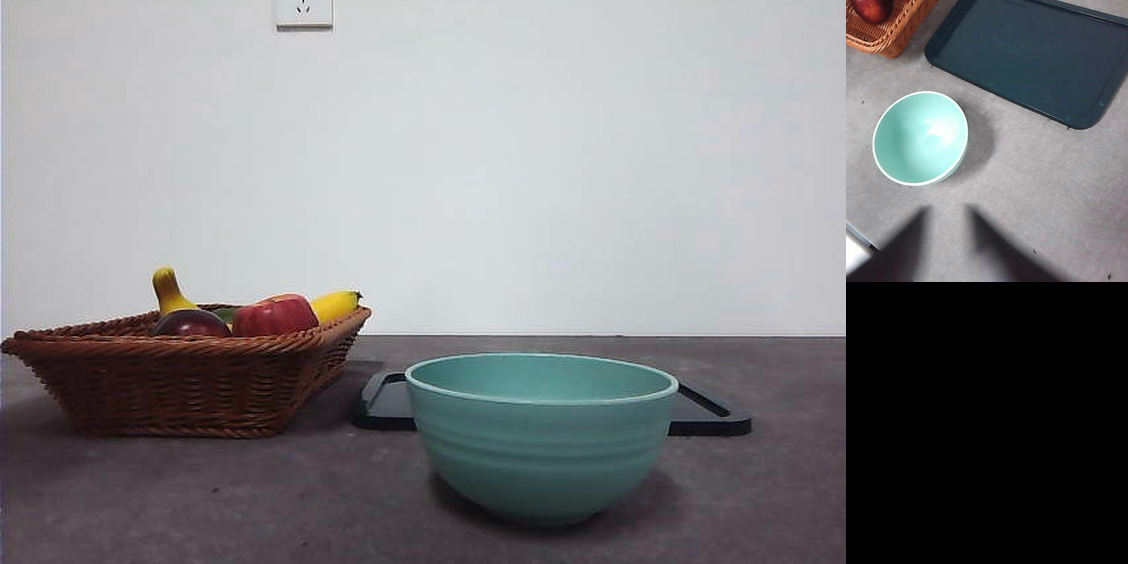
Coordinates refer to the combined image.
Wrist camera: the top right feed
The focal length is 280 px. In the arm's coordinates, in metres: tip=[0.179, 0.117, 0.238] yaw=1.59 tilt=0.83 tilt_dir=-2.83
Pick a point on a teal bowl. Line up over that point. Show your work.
Teal bowl: pixel (920, 138)
Where the gripper would land: (1004, 247)
Offset right in the image ≈ -0.101 m
Offset up in the image ≈ 0.141 m
Image right, in the arm's axes = (cos(yaw), sin(yaw)) = (cos(1.59), sin(1.59)) = (-0.019, 1.000)
Image up, in the arm's axes = (-sin(yaw), cos(yaw)) = (-1.000, -0.019)
Move = offset right * image right + offset up * image up = -0.101 * (-0.019, 1.000) + 0.141 * (-1.000, -0.019) = (-0.139, -0.104) m
Goal = tip + move = (0.179, 0.117) + (-0.139, -0.104) = (0.040, 0.013) m
Distance to move = sqrt((-0.139)^2 + (-0.104)^2) = 0.174 m
Lined up before the move (within 0.02 m)? 0.174 >= 0.02, so no
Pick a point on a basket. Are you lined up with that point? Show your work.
Basket: pixel (894, 38)
Where the gripper would land: (1004, 247)
Offset right in the image ≈ -0.122 m
Offset up in the image ≈ 0.270 m
Image right, in the arm's axes = (cos(yaw), sin(yaw)) = (cos(1.59), sin(1.59)) = (-0.019, 1.000)
Image up, in the arm's axes = (-sin(yaw), cos(yaw)) = (-1.000, -0.019)
Move = offset right * image right + offset up * image up = -0.122 * (-0.019, 1.000) + 0.270 * (-1.000, -0.019) = (-0.268, -0.127) m
Goal = tip + move = (0.179, 0.117) + (-0.268, -0.127) = (-0.089, -0.010) m
Distance to move = sqrt((-0.268)^2 + (-0.127)^2) = 0.297 m
Lined up (within 0.02 m)? 0.297 >= 0.02, so no
